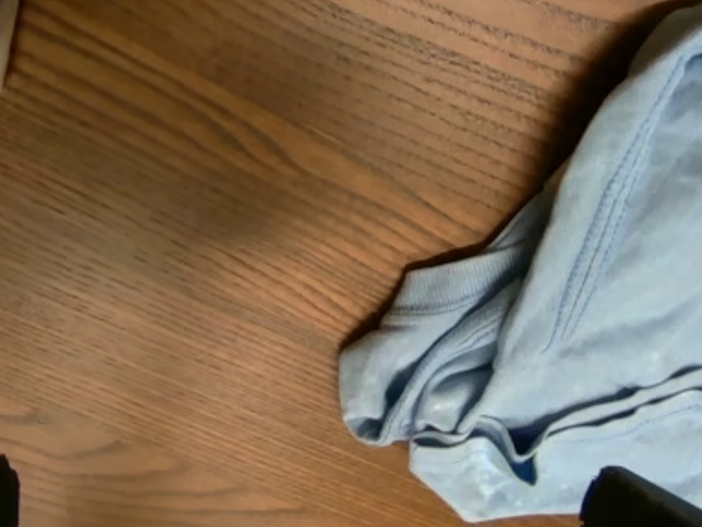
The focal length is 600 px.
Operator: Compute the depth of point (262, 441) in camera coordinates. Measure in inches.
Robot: 10.5 inches
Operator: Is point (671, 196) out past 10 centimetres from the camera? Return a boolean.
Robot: true
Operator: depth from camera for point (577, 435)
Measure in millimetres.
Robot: 267 millimetres
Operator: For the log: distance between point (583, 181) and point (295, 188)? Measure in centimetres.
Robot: 10.2 centimetres
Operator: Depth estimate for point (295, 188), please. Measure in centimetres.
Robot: 21.7 centimetres
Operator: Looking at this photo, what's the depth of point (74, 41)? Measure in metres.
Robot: 0.186 metres
